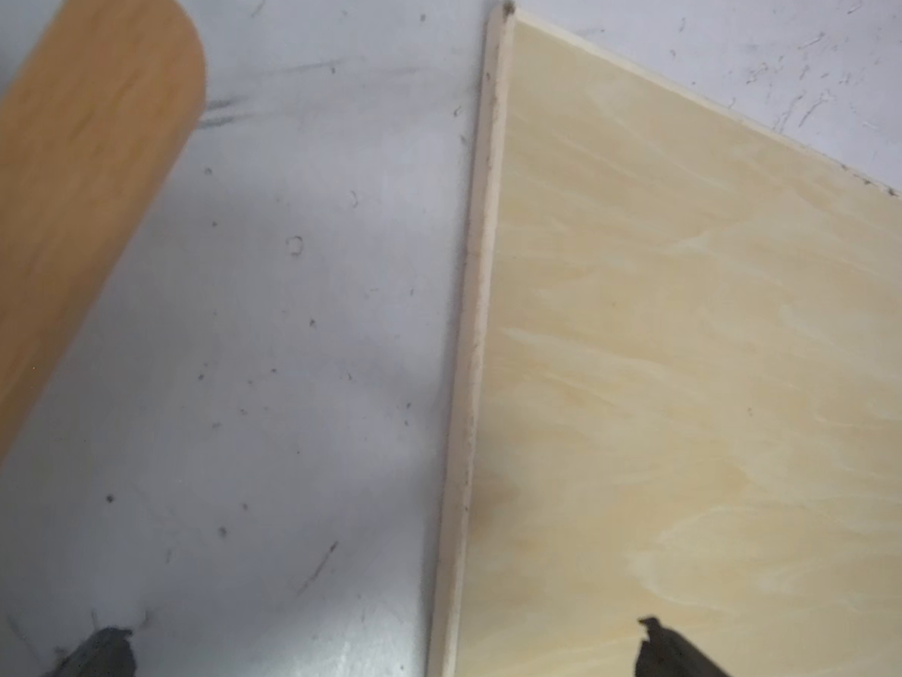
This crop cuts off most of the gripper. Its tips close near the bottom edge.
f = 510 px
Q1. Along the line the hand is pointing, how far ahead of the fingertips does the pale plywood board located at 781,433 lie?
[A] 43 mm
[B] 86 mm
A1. [B] 86 mm

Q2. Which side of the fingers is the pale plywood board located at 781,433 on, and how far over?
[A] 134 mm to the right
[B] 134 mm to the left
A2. [A] 134 mm to the right

